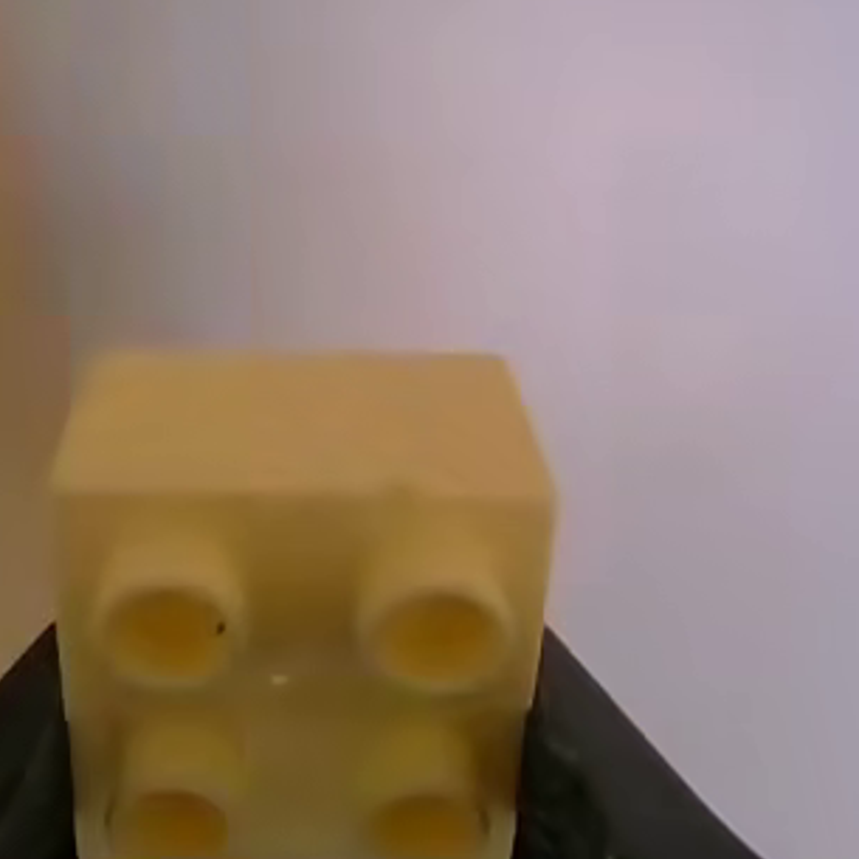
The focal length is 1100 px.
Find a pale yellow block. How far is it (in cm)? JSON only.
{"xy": [302, 539], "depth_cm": 7.4}
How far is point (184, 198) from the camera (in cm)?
14.4
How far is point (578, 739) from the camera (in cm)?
6.9
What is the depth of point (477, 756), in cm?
7.8
